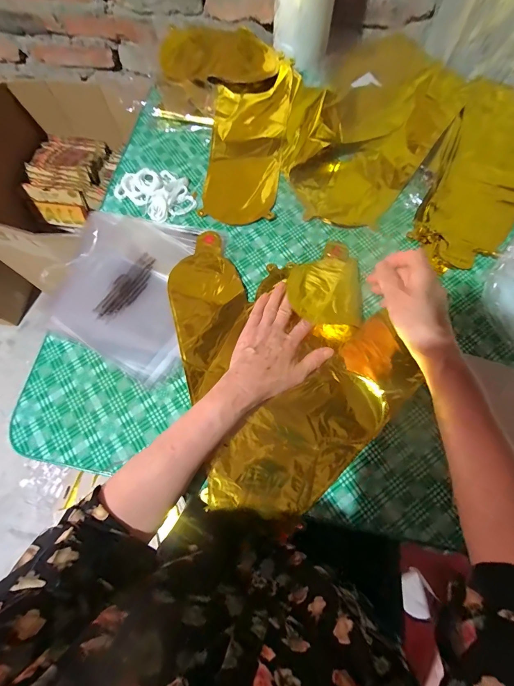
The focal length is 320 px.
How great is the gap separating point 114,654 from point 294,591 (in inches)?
7.41

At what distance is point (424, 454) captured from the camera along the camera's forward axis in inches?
15.89

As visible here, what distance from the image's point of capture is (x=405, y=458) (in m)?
0.402

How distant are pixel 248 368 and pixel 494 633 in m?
0.308

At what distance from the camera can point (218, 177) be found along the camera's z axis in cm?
54.0

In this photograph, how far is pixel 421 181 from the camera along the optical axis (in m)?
0.516

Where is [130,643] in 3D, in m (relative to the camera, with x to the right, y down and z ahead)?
(-0.088, 0.210, 0.223)

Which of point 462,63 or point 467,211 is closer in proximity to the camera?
point 467,211

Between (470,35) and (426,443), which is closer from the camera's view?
(426,443)

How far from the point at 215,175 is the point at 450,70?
471 mm

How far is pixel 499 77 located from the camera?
0.581 meters

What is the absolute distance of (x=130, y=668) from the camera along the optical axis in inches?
8.23

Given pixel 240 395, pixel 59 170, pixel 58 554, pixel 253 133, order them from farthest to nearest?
pixel 59 170 → pixel 253 133 → pixel 240 395 → pixel 58 554

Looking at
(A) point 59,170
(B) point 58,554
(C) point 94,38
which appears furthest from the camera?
(A) point 59,170

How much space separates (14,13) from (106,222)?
67.6cm

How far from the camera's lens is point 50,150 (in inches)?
37.31

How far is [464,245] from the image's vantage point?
48.8cm

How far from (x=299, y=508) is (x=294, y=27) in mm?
785

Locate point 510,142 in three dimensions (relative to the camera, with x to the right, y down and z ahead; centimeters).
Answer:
(50.6, -40.0, 64.0)

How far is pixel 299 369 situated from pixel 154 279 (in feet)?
0.825

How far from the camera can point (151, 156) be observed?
55.6 cm

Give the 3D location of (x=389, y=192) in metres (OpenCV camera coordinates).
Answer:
(0.214, -0.244, 0.519)

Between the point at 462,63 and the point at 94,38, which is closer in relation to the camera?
the point at 462,63
